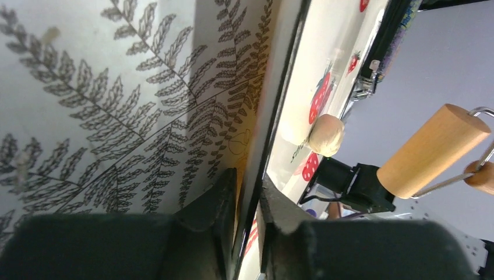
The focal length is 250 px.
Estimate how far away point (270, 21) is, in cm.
11.3
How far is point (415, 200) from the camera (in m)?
0.459
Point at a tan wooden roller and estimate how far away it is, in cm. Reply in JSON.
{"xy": [453, 130], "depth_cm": 20.5}
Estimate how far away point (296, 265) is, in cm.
4.1
